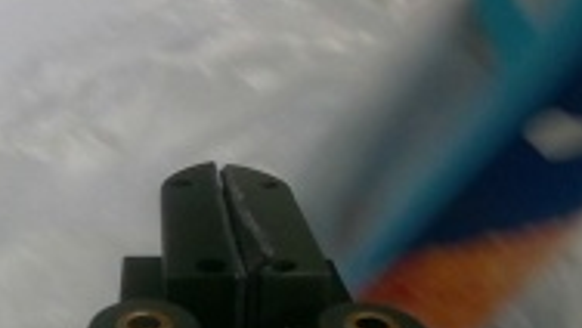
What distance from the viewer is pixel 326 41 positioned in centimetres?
35.8

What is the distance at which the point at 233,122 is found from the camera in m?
0.289

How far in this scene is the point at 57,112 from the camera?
252 millimetres

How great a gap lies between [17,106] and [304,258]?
0.194m

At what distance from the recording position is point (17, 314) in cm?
18.8

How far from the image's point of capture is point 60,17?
0.292m

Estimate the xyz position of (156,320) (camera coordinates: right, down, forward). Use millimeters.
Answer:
(-16, 18, 76)

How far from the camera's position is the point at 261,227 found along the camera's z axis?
95 millimetres

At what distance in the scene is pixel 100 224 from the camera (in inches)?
8.84

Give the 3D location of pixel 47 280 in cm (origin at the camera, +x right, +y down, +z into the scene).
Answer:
(-7.6, 3.6, 20.0)

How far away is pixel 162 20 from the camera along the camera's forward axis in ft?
1.046

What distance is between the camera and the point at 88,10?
0.302m

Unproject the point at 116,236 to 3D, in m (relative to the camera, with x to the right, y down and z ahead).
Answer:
(-0.060, 0.025, 0.223)
